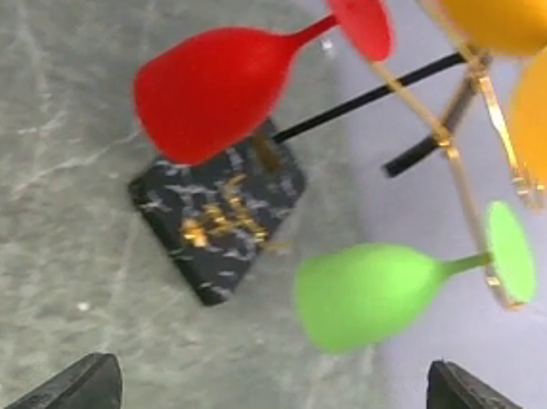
Which is at less depth: point (421,86) or point (176,115)?
Answer: point (176,115)
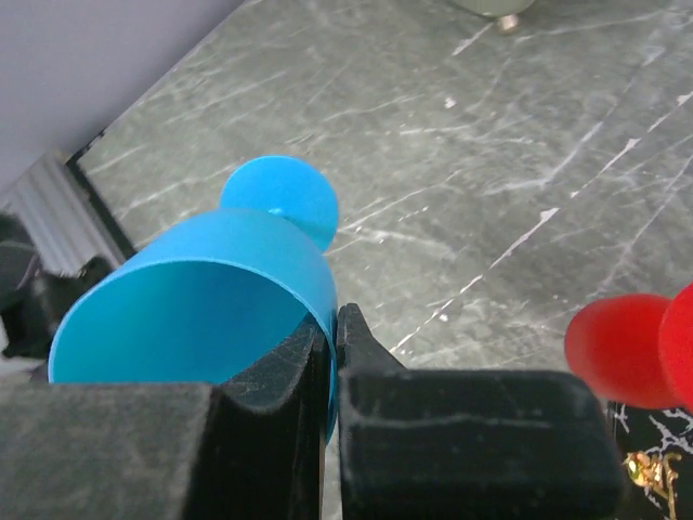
Which is at less depth: point (556,314) or point (145,150)?
Answer: point (556,314)
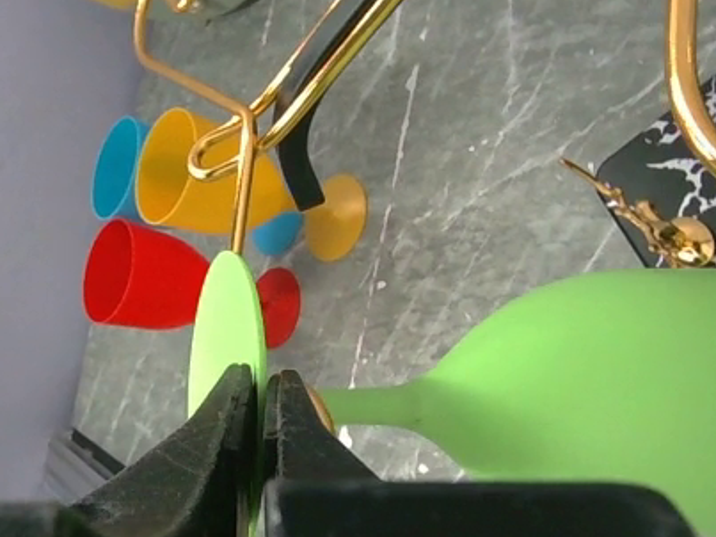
Which is at less depth: point (594,64) or point (652,203)?
Answer: point (652,203)
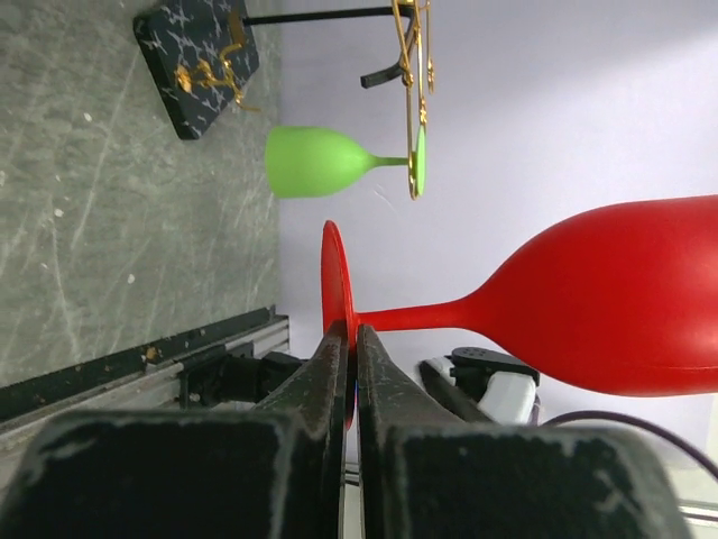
Which is at less depth: point (518,265) or point (21,259)?
Answer: point (518,265)
